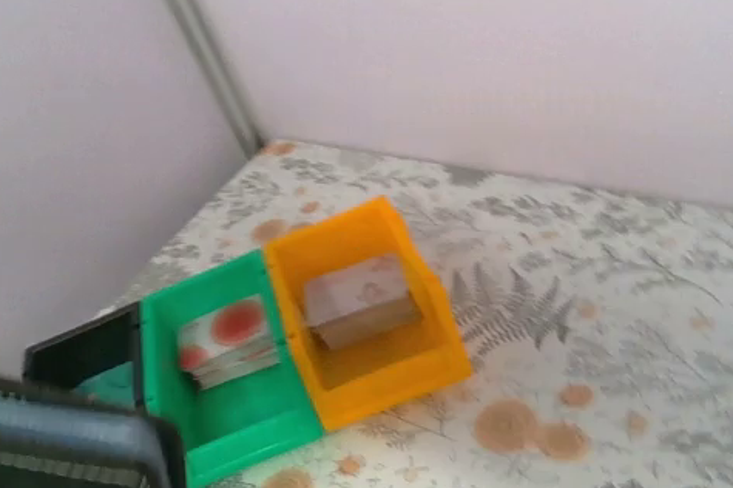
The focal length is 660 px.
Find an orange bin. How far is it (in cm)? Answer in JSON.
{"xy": [366, 226], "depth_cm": 59.2}
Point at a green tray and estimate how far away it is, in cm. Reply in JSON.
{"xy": [212, 411], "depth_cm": 58.9}
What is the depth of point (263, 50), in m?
0.772
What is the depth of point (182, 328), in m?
0.617
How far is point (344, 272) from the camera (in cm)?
59.3
